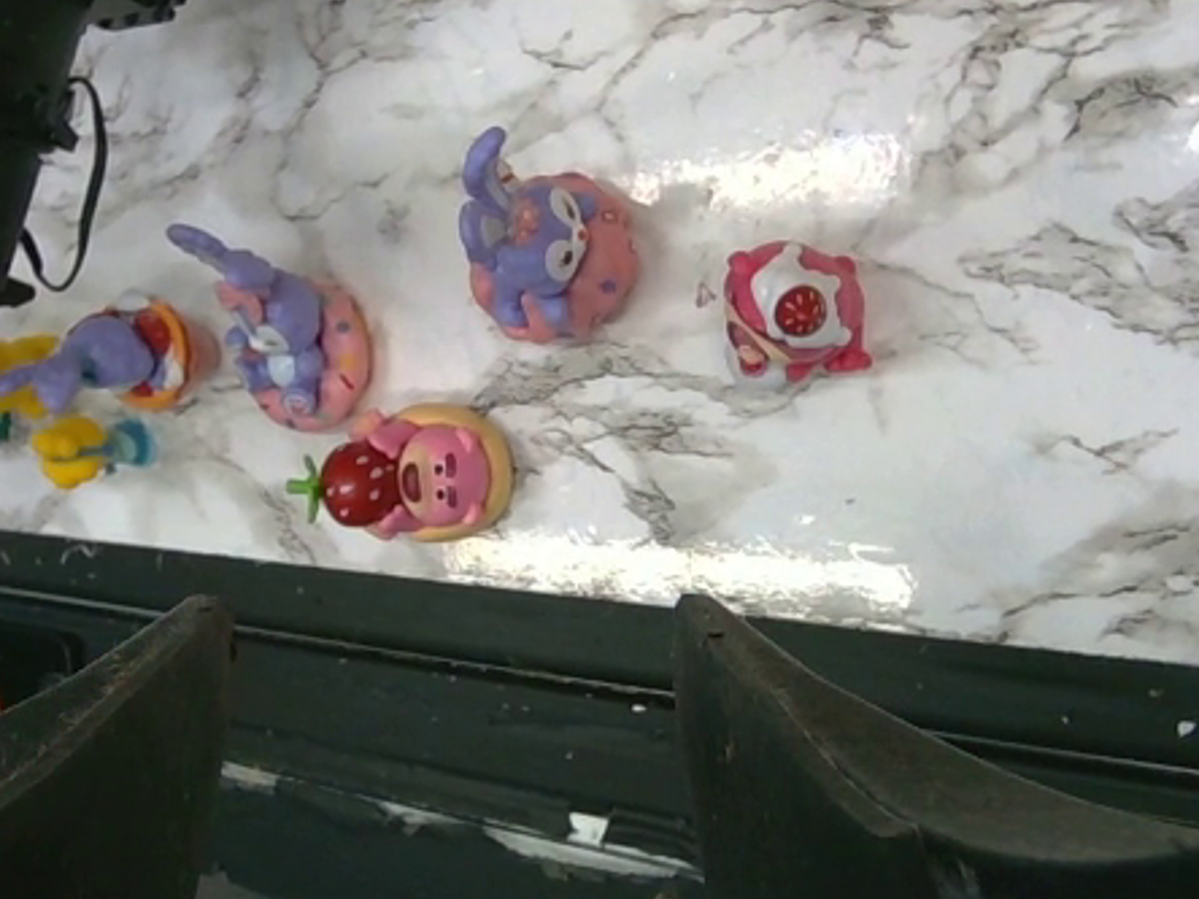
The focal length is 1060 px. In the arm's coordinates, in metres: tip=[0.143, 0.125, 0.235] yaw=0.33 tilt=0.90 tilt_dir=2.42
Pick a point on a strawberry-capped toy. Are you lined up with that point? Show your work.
Strawberry-capped toy: pixel (795, 301)
Where the gripper would land if lowered straight down: (843, 468)
Gap right in the picture ≈ 0.002 m
Gap up in the picture ≈ 0.051 m
Picture right, in the arm's axes = (cos(yaw), sin(yaw)) = (cos(0.33), sin(0.33)) = (0.946, 0.324)
Picture up, in the arm's axes = (-sin(yaw), cos(yaw)) = (-0.324, 0.946)
Move = gap right * picture right + gap up * picture up = 0.002 * (0.946, 0.324) + 0.051 * (-0.324, 0.946) = (-0.015, 0.049) m
New position = tip + move = (0.143, 0.125) + (-0.015, 0.049) = (0.128, 0.174) m
Length of the move = sqrt((-0.015)^2 + 0.049^2) = 0.051 m
Lined up (within 0.02 m)? 0.051 >= 0.02, so no
